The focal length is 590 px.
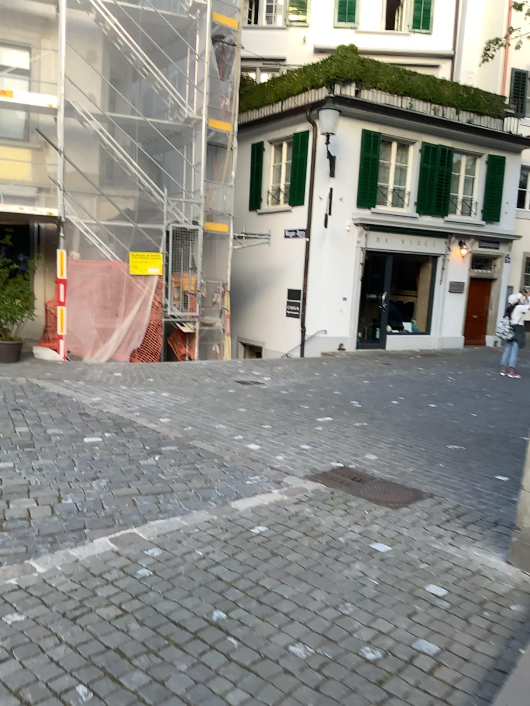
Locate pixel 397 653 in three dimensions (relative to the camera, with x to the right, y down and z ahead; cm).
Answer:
(57, 131, 251)

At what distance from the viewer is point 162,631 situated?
103 inches

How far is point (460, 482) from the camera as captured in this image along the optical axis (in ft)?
15.7

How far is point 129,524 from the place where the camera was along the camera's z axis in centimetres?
379

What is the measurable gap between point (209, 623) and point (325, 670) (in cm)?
59

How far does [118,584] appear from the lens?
119 inches

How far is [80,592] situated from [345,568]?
1.42 metres

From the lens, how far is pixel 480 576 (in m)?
3.28

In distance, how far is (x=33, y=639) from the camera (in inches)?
97.8

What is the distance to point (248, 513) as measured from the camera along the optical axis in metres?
4.09

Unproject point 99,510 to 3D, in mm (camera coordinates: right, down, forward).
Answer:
(-1106, 1109, 3967)

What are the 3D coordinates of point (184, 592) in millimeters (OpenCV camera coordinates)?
(-397, 1245, 2965)

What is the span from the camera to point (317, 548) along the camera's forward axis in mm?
3561

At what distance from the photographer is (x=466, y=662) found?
2475mm
